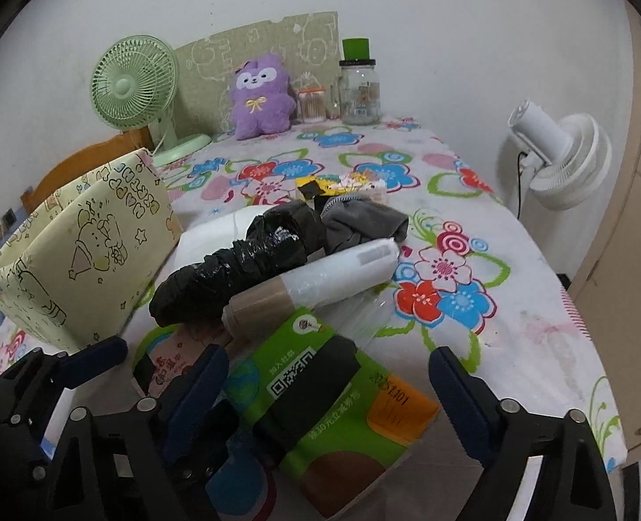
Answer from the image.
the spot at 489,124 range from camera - 55.8 centimetres.
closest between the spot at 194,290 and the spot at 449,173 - The spot at 194,290.
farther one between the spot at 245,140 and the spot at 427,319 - The spot at 245,140.
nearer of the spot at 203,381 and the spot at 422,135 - The spot at 203,381.
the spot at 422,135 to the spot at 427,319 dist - 39.4 centimetres.
